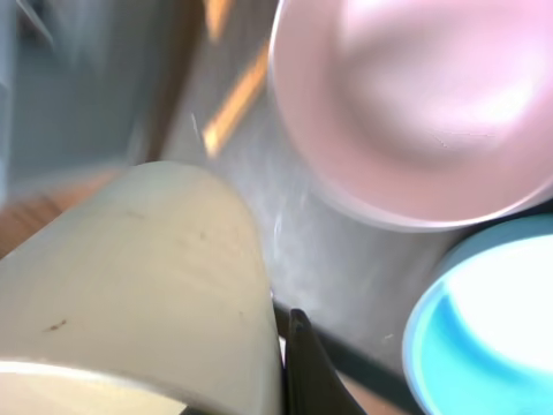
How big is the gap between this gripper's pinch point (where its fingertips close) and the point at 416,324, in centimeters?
10.6

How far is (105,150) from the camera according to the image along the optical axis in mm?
206

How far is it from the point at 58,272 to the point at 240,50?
16.8 cm

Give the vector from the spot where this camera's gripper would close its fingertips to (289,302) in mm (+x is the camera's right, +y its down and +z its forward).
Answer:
(10, 27, 149)

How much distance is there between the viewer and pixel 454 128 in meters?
0.183

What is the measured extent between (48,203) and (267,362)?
10.93 inches

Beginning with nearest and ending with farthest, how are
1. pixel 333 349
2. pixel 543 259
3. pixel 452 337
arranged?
pixel 543 259 < pixel 452 337 < pixel 333 349

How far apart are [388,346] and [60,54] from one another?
23.2cm

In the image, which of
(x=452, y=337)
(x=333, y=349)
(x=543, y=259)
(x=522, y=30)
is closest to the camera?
(x=522, y=30)

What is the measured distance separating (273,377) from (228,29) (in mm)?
187

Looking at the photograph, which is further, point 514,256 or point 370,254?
point 370,254

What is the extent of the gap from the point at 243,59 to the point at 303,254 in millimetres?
118

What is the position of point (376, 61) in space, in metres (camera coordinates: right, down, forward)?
(0.049, -0.072, 0.185)

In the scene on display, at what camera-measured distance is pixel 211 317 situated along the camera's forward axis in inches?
2.77

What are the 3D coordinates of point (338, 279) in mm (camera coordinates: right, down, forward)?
(37, 44, 228)

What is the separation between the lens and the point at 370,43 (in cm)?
18.3

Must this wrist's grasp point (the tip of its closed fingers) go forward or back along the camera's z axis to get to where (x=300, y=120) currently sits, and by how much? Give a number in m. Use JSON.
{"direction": "forward", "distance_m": 0.085}

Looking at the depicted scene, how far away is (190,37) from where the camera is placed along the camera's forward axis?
208 mm

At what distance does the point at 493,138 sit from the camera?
0.560ft

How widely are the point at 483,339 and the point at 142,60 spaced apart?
0.787 ft

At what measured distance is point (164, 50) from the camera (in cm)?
20.8

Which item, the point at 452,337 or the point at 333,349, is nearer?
the point at 452,337

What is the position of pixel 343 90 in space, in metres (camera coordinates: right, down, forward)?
(0.035, -0.061, 0.194)

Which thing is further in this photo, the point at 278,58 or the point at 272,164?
the point at 272,164

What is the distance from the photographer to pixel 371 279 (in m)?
0.221

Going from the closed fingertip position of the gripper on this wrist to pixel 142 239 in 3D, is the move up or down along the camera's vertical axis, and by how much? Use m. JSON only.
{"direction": "up", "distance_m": 0.028}

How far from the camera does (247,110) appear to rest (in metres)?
0.213
